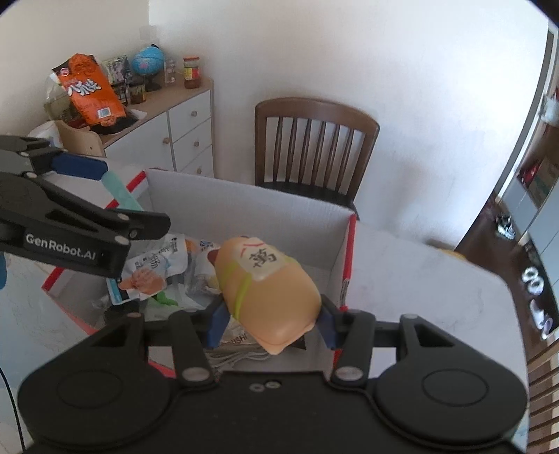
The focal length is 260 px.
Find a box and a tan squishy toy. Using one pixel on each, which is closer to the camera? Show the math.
Box: pixel (315, 232), depth ≈ 30.9 cm
Tan squishy toy: pixel (268, 292), depth ≈ 11.3 cm
Comparison: 11.3 < 30.9
Closer to the camera: tan squishy toy
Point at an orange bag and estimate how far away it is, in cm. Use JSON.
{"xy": [80, 74], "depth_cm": 39.0}
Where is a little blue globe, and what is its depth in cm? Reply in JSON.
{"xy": [148, 60], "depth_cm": 77.0}
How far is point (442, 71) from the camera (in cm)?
61.3
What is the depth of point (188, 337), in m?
0.073
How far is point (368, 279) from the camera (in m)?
0.350
